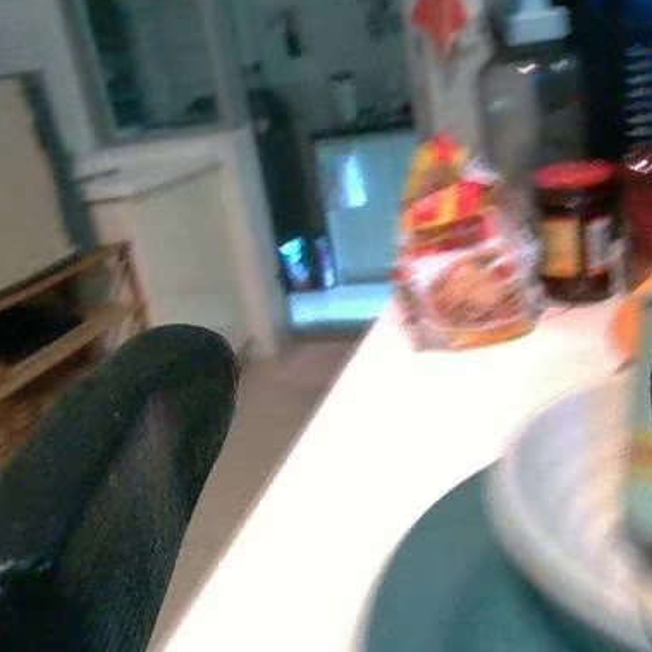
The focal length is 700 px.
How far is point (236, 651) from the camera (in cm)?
26.9
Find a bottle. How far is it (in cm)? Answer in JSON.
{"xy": [530, 83], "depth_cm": 57.3}
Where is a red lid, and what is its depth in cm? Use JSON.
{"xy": [561, 174], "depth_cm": 54.7}
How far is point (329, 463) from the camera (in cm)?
39.5
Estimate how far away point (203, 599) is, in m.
0.303
